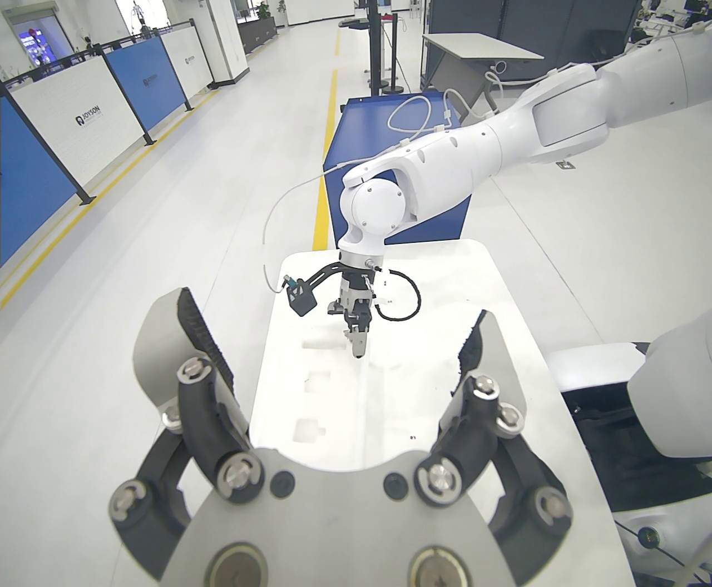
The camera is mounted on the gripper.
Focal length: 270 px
1. Which object has the greater depth, the white table at (456, 278) or the spot at pixel (363, 392)?
white table at (456, 278)
2. Depth comparison between the spot at pixel (611, 143) and the spot at pixel (516, 446): which is farther?
spot at pixel (611, 143)
3. How much larger is the depth of the spot at pixel (216, 186) than that of the spot at pixel (190, 281) in cm?
78
